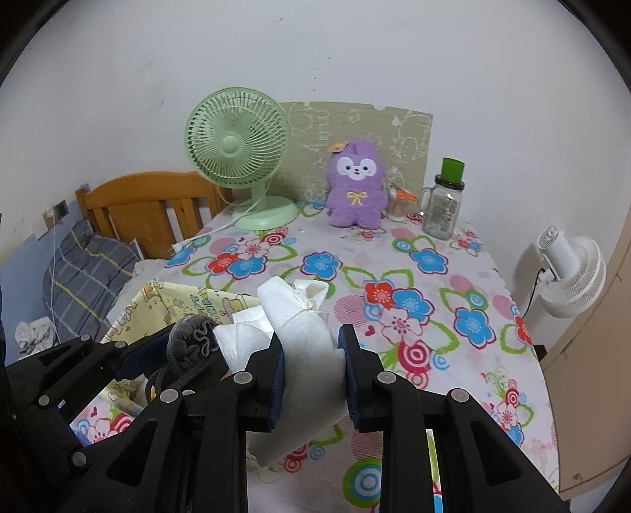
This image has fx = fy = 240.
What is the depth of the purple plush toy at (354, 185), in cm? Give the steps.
True size ≈ 12.1 cm
Edge pixels: (330, 186), (382, 184)
Apparent size = √((382 − 330)² + (186 − 184)²) = 52 px
Depth = focal length × true size / apparent size = 240 × 12.1 / 52 = 55.8 cm
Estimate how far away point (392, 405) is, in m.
0.064
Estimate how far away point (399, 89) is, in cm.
45.2
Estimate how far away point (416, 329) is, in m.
0.325
